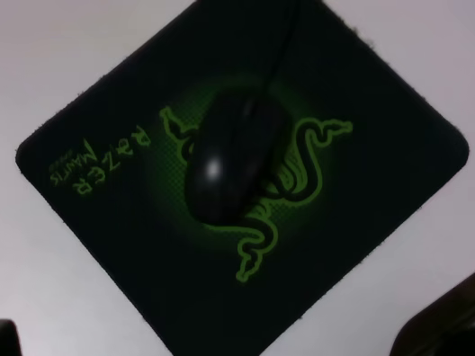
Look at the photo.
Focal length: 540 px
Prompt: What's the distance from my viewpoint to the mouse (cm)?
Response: Roughly 40.0 centimetres.

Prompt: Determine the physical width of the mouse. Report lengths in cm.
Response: That'd be about 5.8 centimetres.

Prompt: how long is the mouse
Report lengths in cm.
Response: Best guess, 11.0 centimetres.

